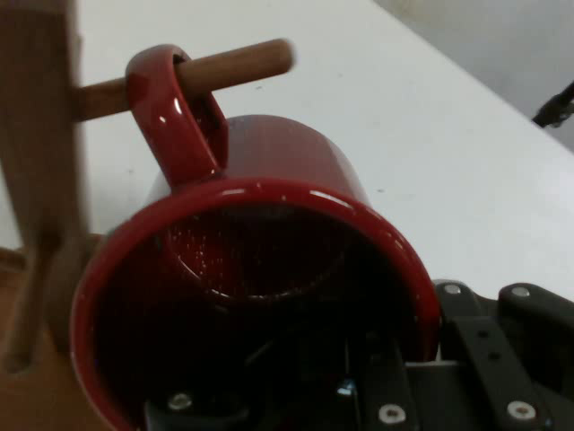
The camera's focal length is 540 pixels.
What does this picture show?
A shiny red mug hangs by its handle from a wooden peg above a white surface, with a black gripper at its rim.
Measure the glossy red ceramic mug seen at (260,279) to the spot at pixel (385,120), straight line. (in m) Round it.
0.34 metres
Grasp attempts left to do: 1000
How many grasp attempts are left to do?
There are 1000 grasp attempts left to do.
What is the depth value of the glossy red ceramic mug seen at (260,279)? (in m) Round it.
0.22 metres
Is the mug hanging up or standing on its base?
hanging up
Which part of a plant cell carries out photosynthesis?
the chloroplast
Which is closer: the spot at pixel (495,43), the spot at pixel (38,247)?
the spot at pixel (38,247)
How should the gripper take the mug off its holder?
Grip it firmly and slide the handle along the peg toward its free end without knocking the stand.
